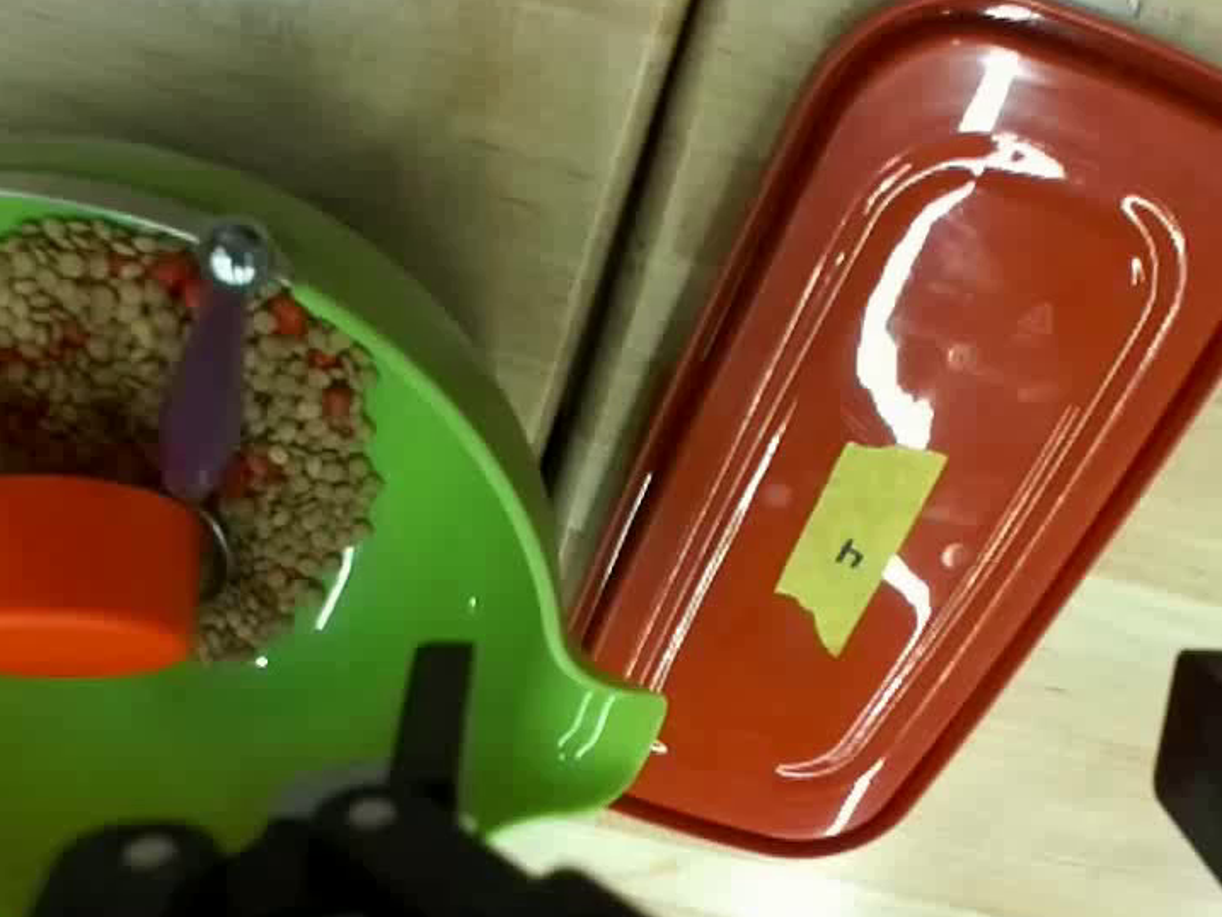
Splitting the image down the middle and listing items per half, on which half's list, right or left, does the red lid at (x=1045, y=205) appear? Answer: right
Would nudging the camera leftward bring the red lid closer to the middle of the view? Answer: no
